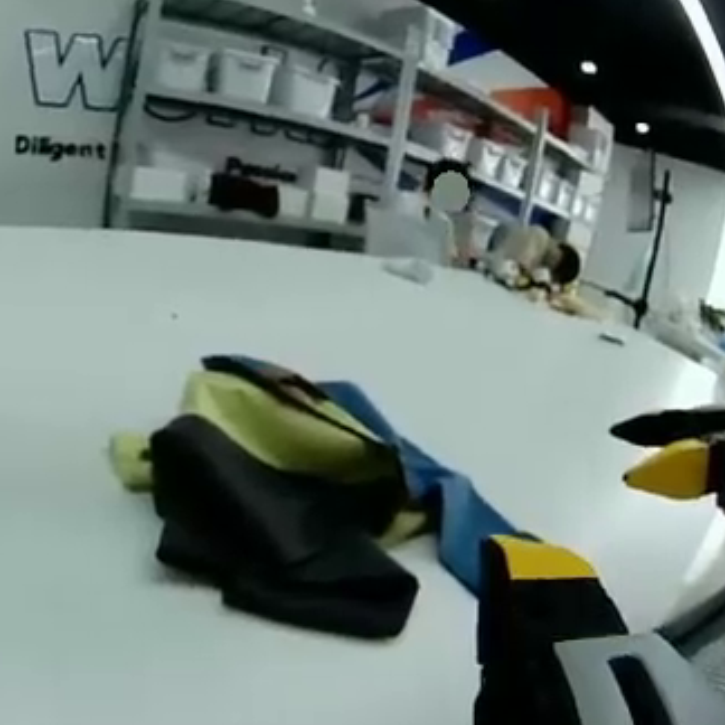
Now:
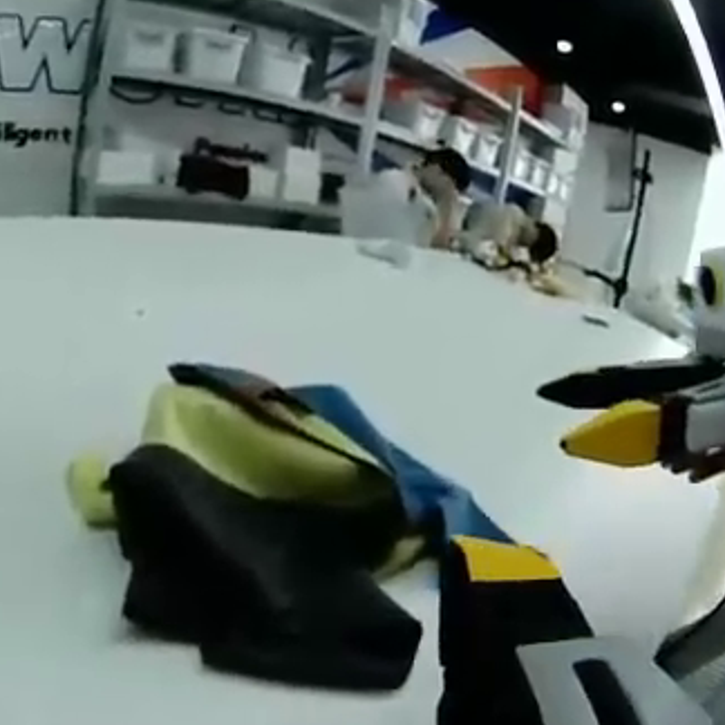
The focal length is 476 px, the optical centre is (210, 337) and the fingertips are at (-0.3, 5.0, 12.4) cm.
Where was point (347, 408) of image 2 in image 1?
[360, 400]
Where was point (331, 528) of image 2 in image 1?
[341, 498]
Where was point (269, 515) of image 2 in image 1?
[286, 484]
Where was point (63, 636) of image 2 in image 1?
[100, 578]
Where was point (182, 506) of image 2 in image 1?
[213, 470]
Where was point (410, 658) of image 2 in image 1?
[406, 611]
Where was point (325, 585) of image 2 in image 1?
[334, 545]
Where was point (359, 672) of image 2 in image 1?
[362, 620]
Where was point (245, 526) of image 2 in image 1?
[265, 490]
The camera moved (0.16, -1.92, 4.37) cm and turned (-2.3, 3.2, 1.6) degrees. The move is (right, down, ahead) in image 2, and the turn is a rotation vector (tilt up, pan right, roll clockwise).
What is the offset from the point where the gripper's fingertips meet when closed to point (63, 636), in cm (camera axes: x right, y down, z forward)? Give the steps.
In image 1: (100, 578)
Lens distortion: too large to triangulate
Estimated depth ≈ 18.5 cm
Right of the camera ≈ -6.9 cm
Down from the camera ≈ 14.1 cm
Offset = (right, down, depth) - fingertips = (-6.9, 14.1, 18.5) - (-0.3, 5.0, 12.4) = (-6.6, 9.1, 6.1) cm
Between the fingers? no
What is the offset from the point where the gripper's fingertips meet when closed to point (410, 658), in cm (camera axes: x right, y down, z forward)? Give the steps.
In image 1: (406, 611)
Lens distortion: too large to triangulate
Estimated depth ≈ 17.9 cm
Right of the camera ≈ 9.8 cm
Down from the camera ≈ 15.8 cm
Offset = (right, down, depth) - fingertips = (9.8, 15.8, 17.9) - (-0.3, 5.0, 12.4) = (10.1, 10.8, 5.5) cm
Between the fingers? no
